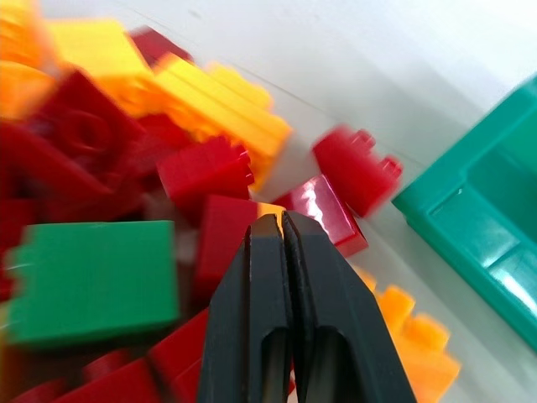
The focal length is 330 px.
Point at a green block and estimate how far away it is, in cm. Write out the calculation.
Pixel: (99, 280)
Opposite edges: (89, 222), (94, 341)
Size in the image = sqrt((94 - 89)^2 + (341 - 222)^2) = 119 px
True size: about 3.5 cm
Distance from the camera = focal length * true size / size in the image = 330 * 3.5 / 119 = 9.7 cm
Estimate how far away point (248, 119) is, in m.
0.144
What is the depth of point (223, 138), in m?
0.127
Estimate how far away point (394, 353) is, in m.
0.057
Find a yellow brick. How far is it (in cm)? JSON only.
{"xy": [112, 54], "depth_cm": 13.7}
